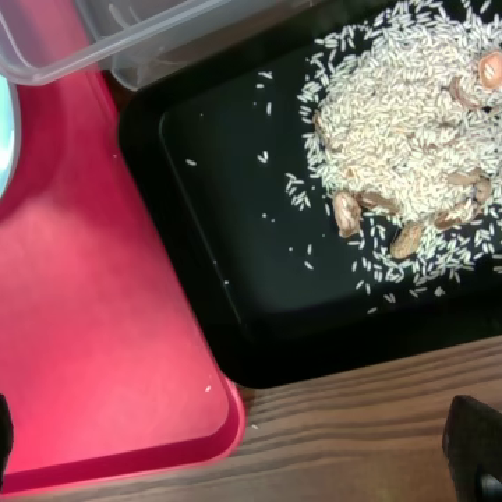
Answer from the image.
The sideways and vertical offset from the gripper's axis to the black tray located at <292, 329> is 4.2 centimetres right and 10.1 centimetres down.
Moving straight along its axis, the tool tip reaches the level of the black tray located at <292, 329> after 17.9 centimetres.
